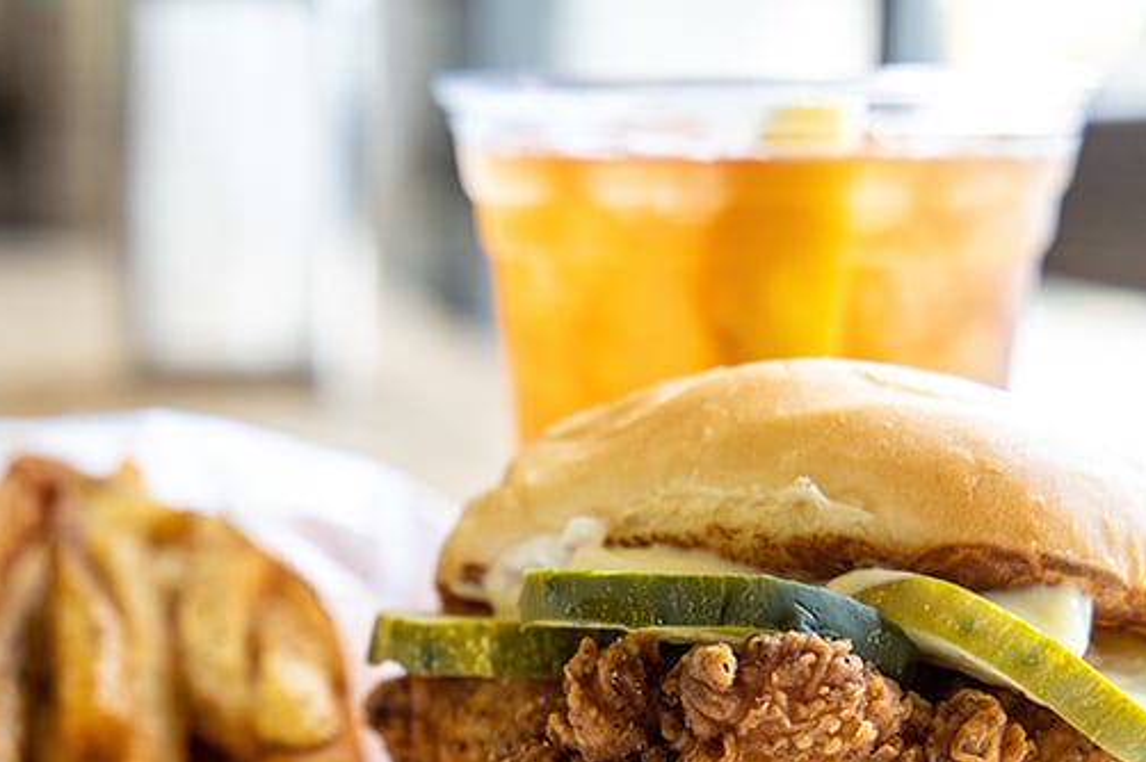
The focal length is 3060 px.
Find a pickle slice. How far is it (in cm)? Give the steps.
Location: (715, 608)
Edges: (523, 589), (916, 649)
Span in the image = √((916 - 523)² + (649 - 589)²) = 398 px
Real span ≈ 4.9 cm
Depth = focal length × real span / span in the image = 3060 × 4.9 / 398 = 37.7 cm
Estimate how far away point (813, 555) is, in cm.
39.1
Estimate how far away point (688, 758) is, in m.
0.38
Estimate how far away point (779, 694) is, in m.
0.37
